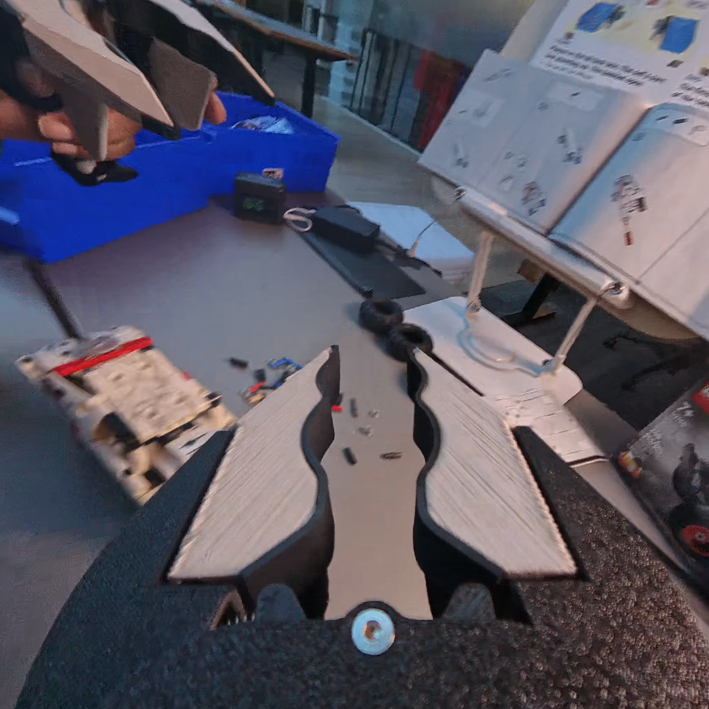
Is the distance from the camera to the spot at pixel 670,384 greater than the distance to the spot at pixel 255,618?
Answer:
Yes.
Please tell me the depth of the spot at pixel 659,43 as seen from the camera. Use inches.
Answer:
13.0
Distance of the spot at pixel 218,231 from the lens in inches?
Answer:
22.9
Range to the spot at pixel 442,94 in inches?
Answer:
178.2
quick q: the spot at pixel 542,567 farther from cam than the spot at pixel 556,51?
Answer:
No.
